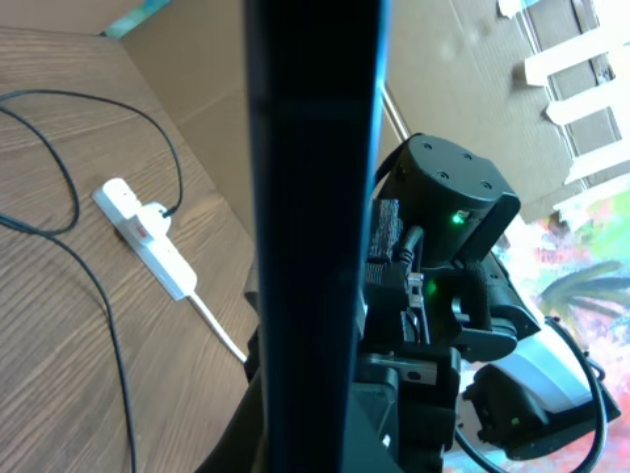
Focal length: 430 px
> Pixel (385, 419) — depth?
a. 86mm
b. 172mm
b
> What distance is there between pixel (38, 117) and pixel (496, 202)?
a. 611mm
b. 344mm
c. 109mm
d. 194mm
a
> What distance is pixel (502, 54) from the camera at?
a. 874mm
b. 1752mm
a
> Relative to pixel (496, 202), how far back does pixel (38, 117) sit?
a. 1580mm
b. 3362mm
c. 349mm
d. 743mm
c
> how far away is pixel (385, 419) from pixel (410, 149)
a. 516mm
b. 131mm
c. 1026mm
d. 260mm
b
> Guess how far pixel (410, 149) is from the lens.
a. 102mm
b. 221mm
b
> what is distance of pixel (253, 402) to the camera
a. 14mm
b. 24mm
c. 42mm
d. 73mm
d
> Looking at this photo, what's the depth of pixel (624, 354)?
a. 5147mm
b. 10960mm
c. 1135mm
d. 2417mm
c
